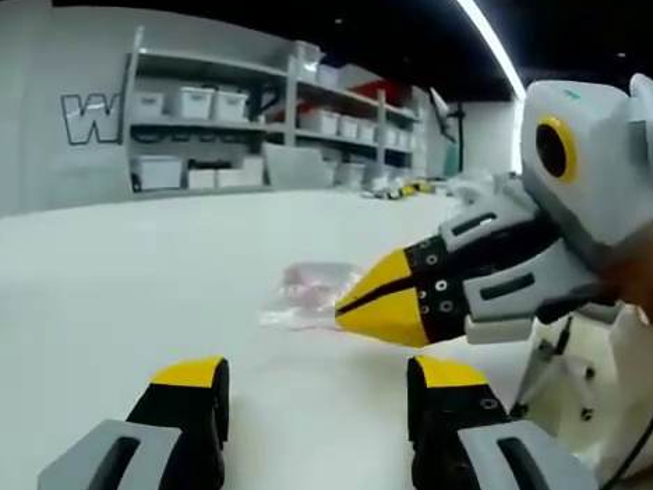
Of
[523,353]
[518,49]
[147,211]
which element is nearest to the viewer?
[523,353]

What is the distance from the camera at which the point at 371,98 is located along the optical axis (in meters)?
4.18

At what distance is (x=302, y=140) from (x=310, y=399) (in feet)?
11.25

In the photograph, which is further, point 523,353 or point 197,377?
point 523,353

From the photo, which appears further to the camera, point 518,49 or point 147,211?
point 518,49

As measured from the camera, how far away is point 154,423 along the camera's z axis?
0.187 feet

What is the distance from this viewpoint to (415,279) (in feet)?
0.50

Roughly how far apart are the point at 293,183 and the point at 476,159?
4093 millimetres

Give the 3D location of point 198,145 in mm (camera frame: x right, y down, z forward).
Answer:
(-1281, -986, 2662)

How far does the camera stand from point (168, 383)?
3.09 inches

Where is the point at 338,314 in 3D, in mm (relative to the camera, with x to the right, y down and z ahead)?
(7, 39, 161)

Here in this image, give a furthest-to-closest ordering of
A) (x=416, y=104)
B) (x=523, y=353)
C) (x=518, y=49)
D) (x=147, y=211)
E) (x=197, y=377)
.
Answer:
(x=416, y=104)
(x=518, y=49)
(x=147, y=211)
(x=523, y=353)
(x=197, y=377)

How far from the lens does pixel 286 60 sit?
265.7 cm

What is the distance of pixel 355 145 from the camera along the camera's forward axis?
3.84 metres

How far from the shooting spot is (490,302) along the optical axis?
11.5 cm

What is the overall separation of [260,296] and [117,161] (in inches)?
53.51

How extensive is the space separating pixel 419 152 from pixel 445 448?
15.457ft

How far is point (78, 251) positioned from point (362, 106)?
12.441 ft

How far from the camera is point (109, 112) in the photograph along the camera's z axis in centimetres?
192.1

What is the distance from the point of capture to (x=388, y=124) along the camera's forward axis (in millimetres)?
4114

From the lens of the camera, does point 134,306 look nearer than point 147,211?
Yes

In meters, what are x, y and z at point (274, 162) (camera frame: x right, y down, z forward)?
(-0.266, -0.418, 1.454)

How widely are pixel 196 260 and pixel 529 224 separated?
34.2cm
